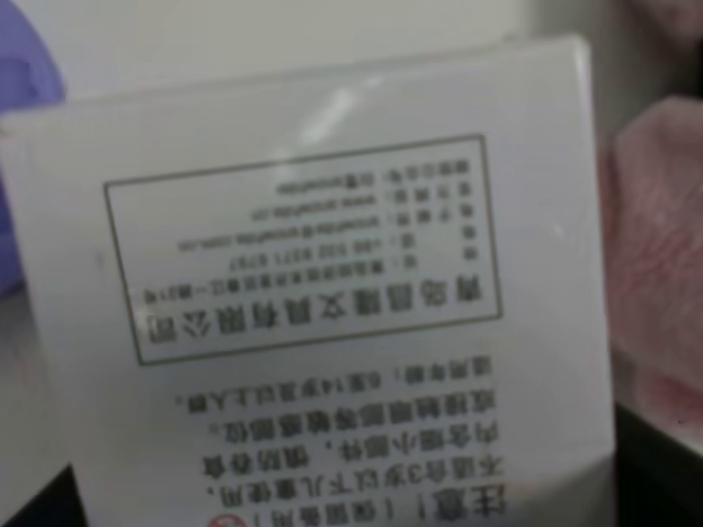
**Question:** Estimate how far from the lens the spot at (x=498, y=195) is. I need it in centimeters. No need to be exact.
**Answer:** 7 centimeters.

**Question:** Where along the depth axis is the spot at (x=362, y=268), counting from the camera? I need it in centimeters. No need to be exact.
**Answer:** 7 centimeters.

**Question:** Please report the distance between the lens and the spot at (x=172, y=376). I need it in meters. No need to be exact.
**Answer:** 0.07 meters.

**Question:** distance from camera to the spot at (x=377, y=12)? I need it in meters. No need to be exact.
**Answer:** 0.21 meters.

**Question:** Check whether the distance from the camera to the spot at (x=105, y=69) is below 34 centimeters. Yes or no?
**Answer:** Yes.

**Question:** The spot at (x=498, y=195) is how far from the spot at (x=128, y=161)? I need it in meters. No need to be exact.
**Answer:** 0.04 meters.

